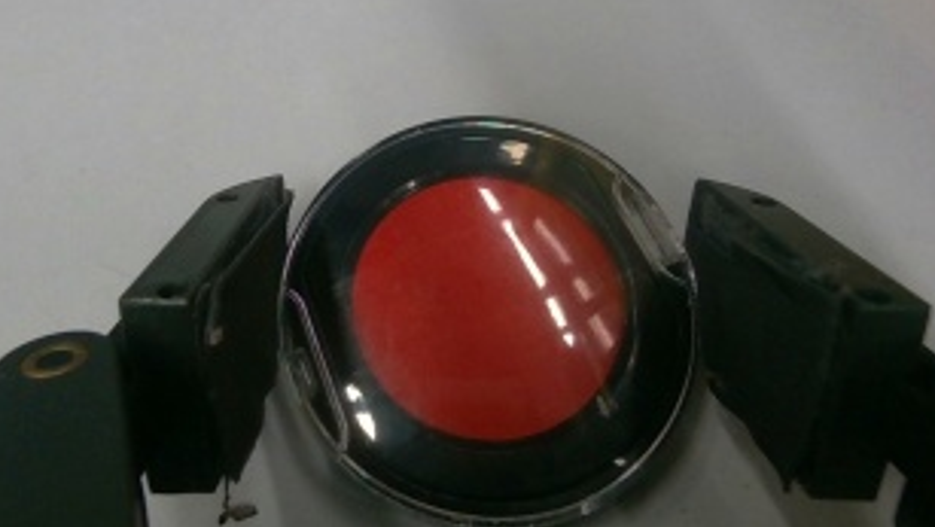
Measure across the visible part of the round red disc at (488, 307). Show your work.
Physical size: about 3.9 cm
Edge pixels: (488, 178), (488, 440)
Size in pixels = 440 - 178 = 262 px
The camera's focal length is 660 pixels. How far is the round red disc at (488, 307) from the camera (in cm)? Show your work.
Depth = focal length * physical size / size in pixels = 660 * 3.9 / 262 = 9.8 cm
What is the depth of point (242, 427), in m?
0.07
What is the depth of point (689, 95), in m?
0.12
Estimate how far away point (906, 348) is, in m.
0.06
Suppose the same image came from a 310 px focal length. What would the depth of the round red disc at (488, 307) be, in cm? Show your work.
Depth = focal length * physical size / size in pixels = 310 * 3.9 / 262 = 4.6 cm
